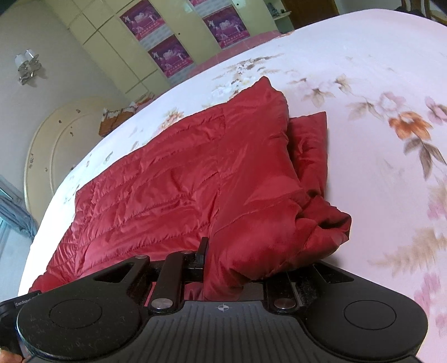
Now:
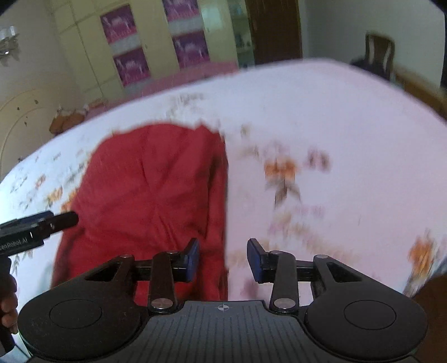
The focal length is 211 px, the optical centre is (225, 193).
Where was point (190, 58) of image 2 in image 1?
[229, 35]
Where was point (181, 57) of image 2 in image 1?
[219, 36]
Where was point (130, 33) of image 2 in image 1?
[158, 25]
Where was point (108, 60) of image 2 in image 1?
[143, 55]
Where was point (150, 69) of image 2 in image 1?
[190, 54]
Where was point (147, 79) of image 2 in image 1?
[190, 65]
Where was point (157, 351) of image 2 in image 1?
on the gripper
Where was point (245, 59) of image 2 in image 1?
[284, 26]
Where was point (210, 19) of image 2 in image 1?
out of view
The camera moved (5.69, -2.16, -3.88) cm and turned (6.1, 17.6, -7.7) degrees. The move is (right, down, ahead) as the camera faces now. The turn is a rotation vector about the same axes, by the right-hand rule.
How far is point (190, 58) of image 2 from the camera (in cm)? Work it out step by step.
Same point in image 1: (229, 35)
Lens distortion: too large to triangulate
Depth by eye: about 205.2 cm
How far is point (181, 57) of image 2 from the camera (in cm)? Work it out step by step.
Same point in image 1: (219, 36)
Lens distortion: too large to triangulate
Depth by eye: about 201.7 cm
